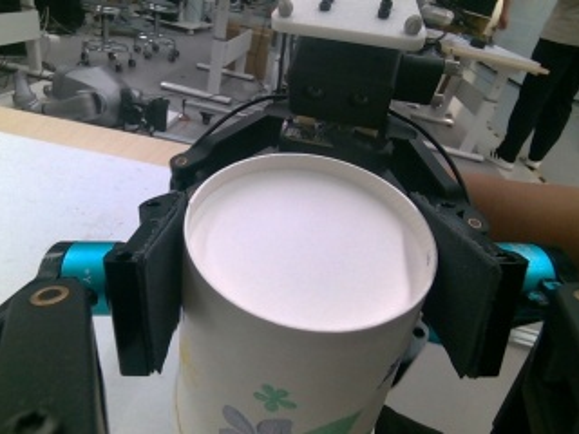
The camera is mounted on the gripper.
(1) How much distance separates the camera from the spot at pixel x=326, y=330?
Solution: 7.1 cm
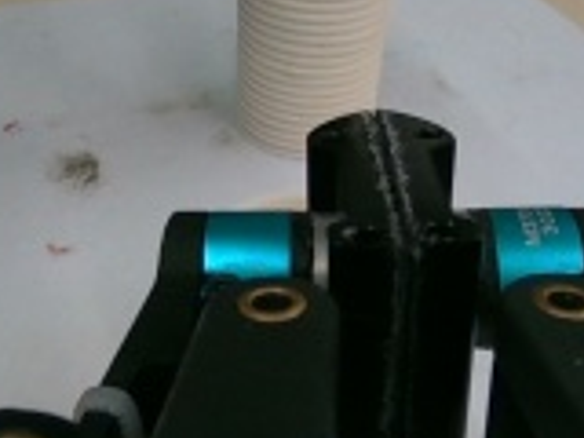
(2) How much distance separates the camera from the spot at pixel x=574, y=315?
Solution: 7.4 cm
